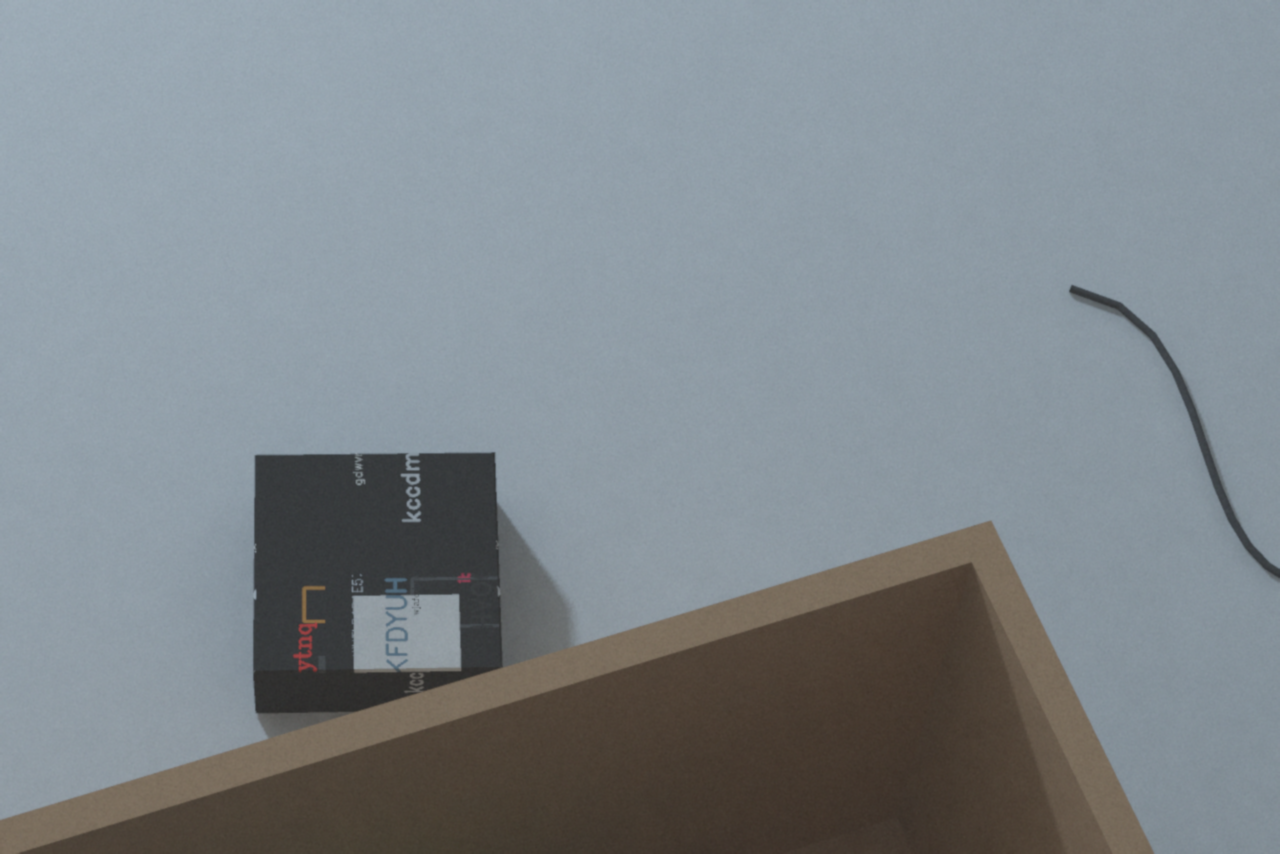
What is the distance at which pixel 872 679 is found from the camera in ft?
3.345

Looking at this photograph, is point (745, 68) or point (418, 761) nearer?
point (418, 761)

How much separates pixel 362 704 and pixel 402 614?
1.32 inches

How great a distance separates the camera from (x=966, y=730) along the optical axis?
1.024m

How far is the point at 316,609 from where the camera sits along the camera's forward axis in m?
1.115

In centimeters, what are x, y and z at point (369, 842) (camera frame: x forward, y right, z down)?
(98.6, -7.7, 11.9)

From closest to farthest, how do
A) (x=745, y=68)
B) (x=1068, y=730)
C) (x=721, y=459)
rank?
1. (x=1068, y=730)
2. (x=721, y=459)
3. (x=745, y=68)

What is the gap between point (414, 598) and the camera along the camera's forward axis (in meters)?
1.119

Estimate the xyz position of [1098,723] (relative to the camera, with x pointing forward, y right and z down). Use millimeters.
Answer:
(1144, 152, 98)

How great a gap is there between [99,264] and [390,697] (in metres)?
0.204

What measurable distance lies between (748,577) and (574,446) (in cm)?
7.7

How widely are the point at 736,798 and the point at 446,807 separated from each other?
11.1 cm

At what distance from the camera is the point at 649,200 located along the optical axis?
124.5 centimetres

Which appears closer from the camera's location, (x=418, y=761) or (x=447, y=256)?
(x=418, y=761)

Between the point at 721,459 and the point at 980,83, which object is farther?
the point at 980,83

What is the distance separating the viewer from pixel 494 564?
1.128 metres

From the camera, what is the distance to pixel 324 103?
1.259 meters

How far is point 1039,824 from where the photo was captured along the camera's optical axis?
3.226ft

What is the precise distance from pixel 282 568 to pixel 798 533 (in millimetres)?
178

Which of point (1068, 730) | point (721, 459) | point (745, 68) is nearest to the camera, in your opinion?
point (1068, 730)

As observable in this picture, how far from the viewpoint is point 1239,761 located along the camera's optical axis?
1.140 m

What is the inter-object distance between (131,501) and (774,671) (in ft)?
0.910

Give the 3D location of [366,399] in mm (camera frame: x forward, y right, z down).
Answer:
(1193, -94, -9)
